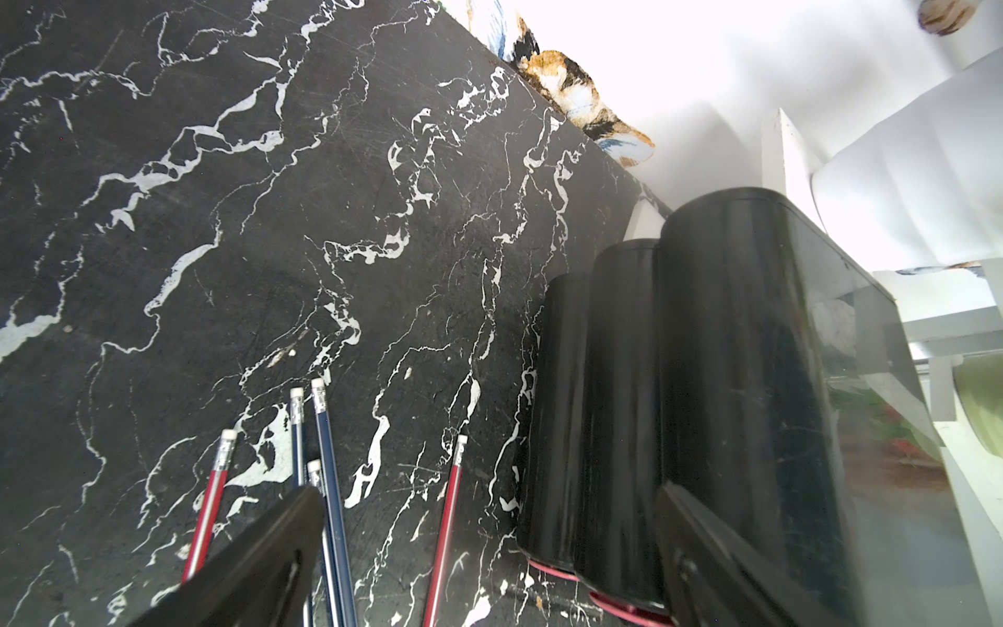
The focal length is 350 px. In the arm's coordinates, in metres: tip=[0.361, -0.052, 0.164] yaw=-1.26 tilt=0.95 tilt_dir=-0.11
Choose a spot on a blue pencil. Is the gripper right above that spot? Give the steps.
Blue pencil: at (346, 595)
Where the gripper would land: (369, 474)
Gap right in the picture ≈ -0.006 m
Gap up in the picture ≈ -0.058 m
Picture right, in the arm's axes = (cos(yaw), sin(yaw)) = (cos(-1.26), sin(-1.26)) = (0.306, -0.952)
Picture up, in the arm's axes = (-sin(yaw), cos(yaw)) = (0.952, 0.306)
Move = gap right · picture right + gap up · picture up = -0.006 · (0.306, -0.952) + (-0.058) · (0.952, 0.306) = (-0.057, -0.012) m
Target = tip + move = (0.361, -0.052) + (-0.057, -0.012) = (0.304, -0.064) m
Length of the move = √((-0.057)² + (-0.012)²) = 0.058 m
Lined up (within 0.02 m)? 0.058 ≥ 0.02, so no
